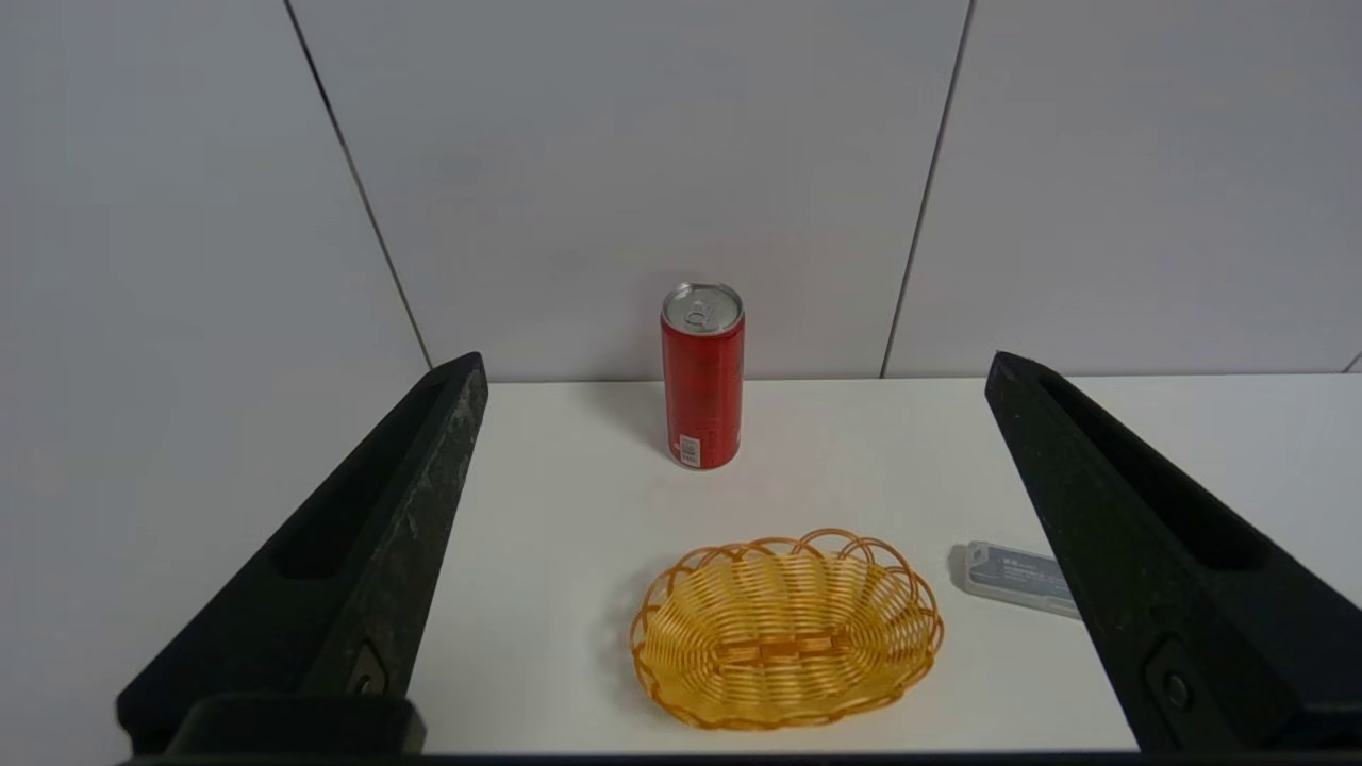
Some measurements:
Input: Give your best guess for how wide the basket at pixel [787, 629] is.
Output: 18.1 cm
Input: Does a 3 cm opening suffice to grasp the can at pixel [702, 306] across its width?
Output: no
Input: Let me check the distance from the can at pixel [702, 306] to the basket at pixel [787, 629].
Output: 21.2 cm
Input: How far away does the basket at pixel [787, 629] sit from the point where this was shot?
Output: 42.8 cm
